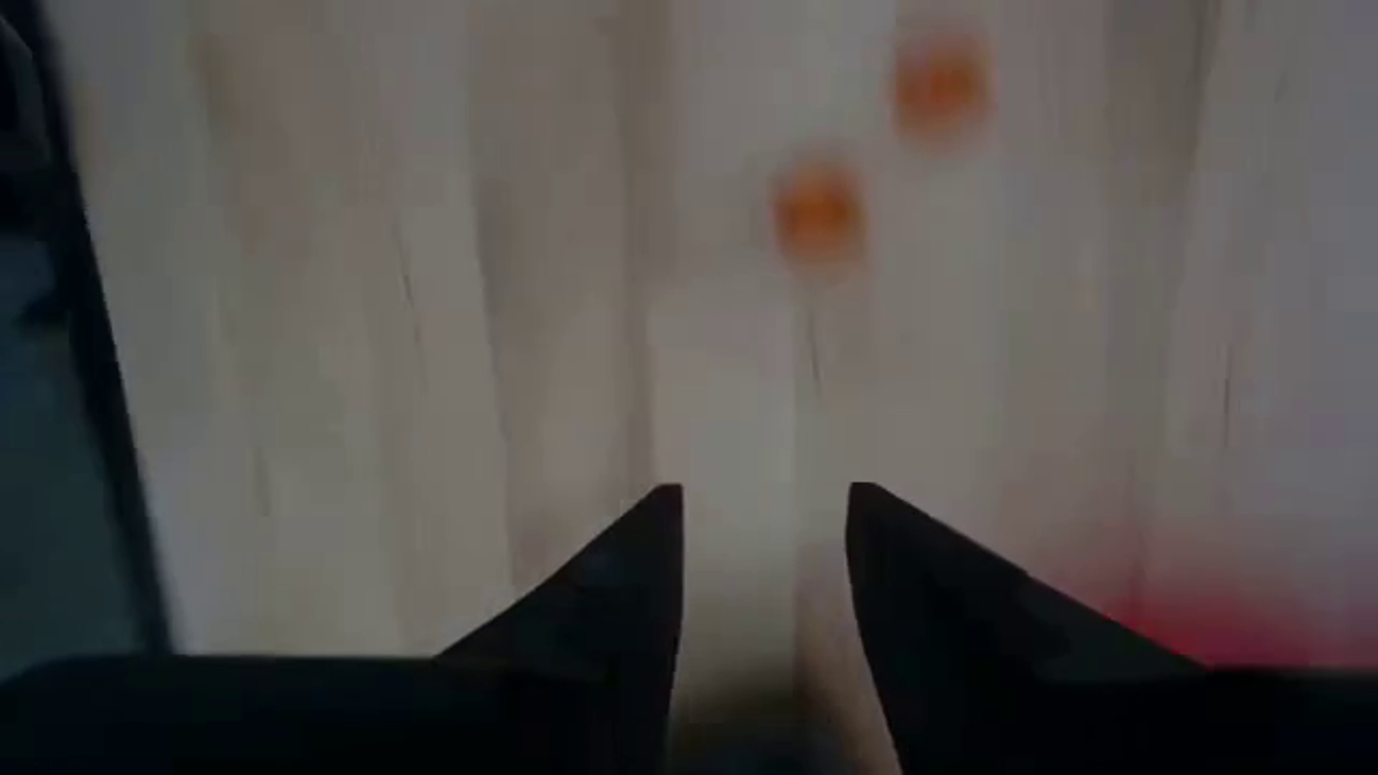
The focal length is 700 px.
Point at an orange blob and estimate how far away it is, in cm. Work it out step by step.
Location: (821, 222)
Edges: (818, 162), (818, 263)
Span in the image = 263 - 162 = 101 px
True span ≈ 2.6 cm
Depth = focal length × true span / span in the image = 700 × 2.6 / 101 = 18.0 cm
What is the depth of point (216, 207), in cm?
22.7
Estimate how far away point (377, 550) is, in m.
0.241
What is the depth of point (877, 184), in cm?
17.8
